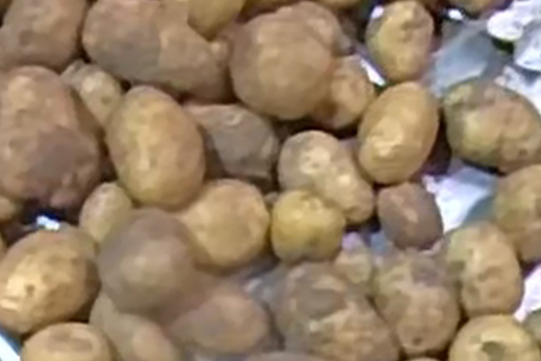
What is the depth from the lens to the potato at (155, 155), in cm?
55.4
